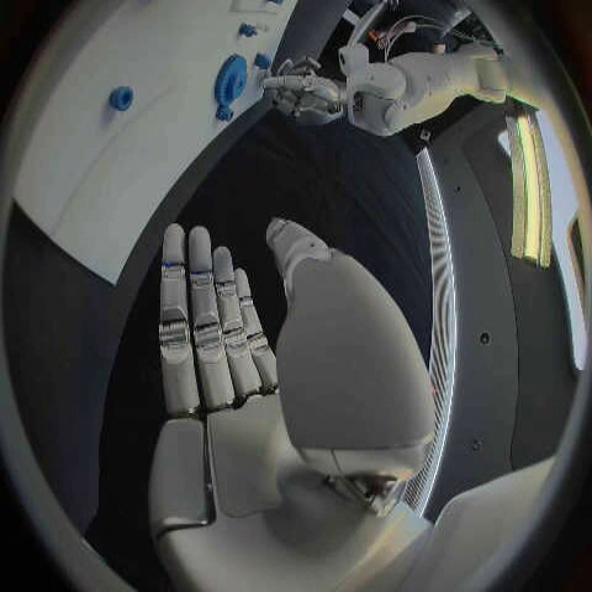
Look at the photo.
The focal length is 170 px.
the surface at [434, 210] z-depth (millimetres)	1369
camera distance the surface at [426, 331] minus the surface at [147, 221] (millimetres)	826
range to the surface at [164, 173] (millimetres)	147
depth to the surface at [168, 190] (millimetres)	173
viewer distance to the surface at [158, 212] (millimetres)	177
